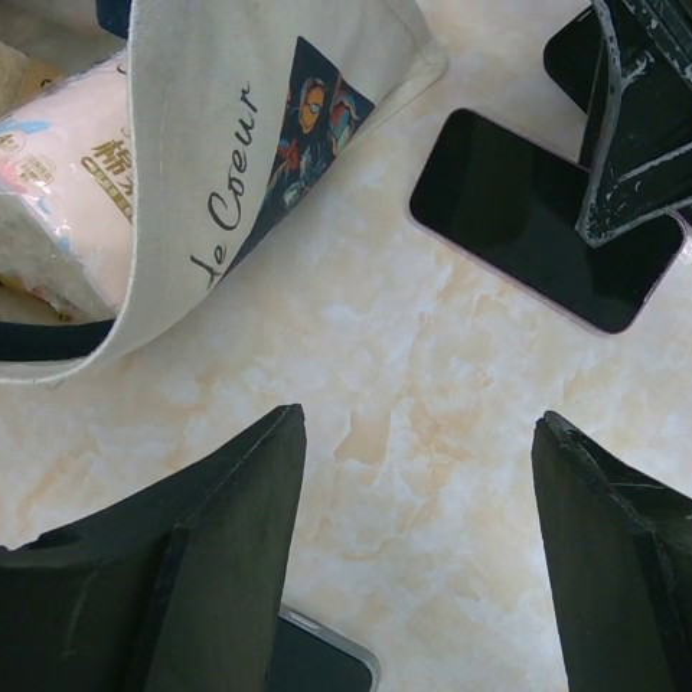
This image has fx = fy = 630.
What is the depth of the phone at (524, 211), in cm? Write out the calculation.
True span ≈ 15.1 cm
Opposite edges: (429, 158), (654, 284)
Span in the image = √((654 - 429)² + (284 - 158)²) = 258 px
Distance = focal length × true span / span in the image = 630 × 15.1 / 258 = 36.9 cm
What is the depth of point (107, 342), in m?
0.17
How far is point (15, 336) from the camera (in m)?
0.23
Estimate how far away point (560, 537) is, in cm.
11.8
